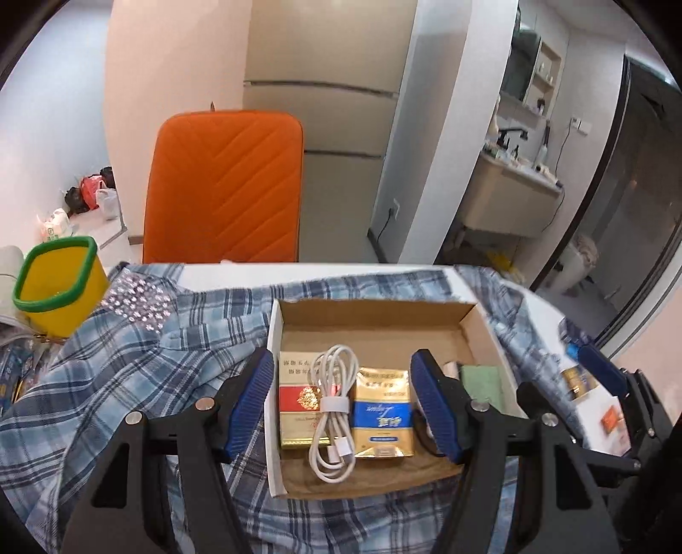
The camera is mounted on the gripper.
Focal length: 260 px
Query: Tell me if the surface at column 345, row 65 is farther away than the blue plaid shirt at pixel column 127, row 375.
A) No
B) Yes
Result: B
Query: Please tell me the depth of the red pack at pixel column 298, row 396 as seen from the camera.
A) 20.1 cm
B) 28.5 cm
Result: A
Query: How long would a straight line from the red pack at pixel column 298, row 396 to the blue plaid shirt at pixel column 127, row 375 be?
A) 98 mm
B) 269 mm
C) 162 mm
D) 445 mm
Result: C
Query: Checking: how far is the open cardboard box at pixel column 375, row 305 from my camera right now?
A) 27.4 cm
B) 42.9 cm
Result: A
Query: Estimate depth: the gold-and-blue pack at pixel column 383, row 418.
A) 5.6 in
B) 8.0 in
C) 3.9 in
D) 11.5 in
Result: B
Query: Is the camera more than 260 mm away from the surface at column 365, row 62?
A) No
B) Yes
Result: B
